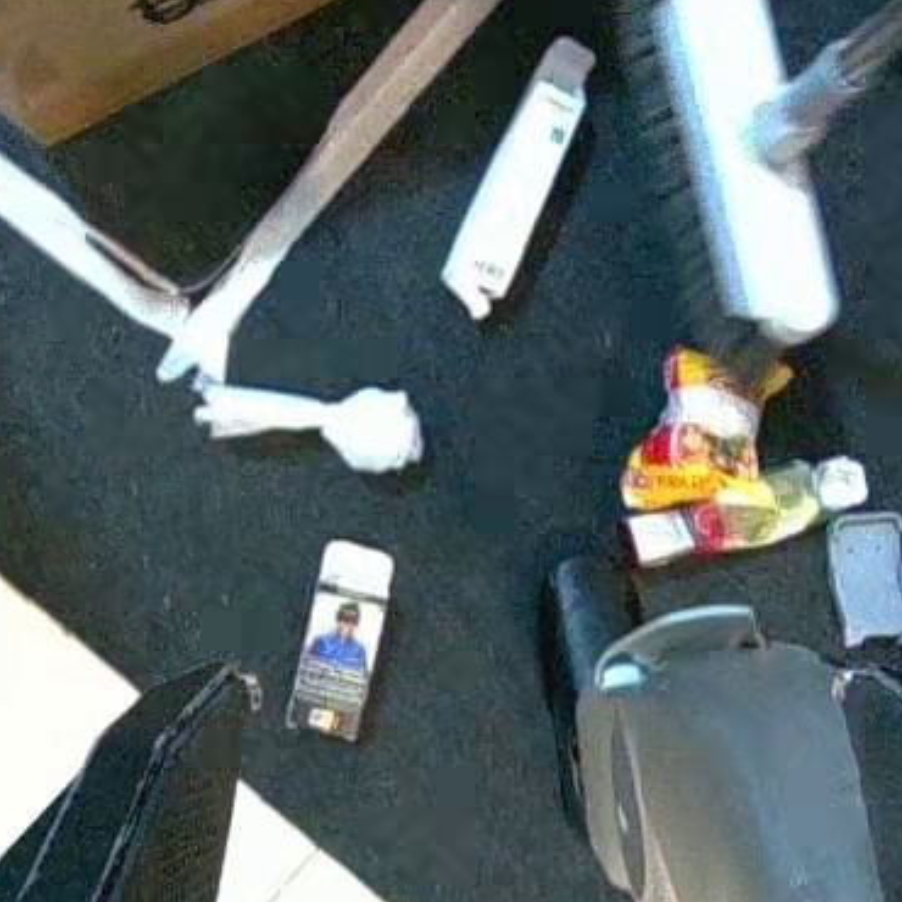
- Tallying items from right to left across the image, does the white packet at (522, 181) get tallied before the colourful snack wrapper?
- No
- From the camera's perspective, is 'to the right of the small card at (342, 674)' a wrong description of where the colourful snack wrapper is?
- No
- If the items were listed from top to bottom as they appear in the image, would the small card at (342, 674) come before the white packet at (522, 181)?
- No
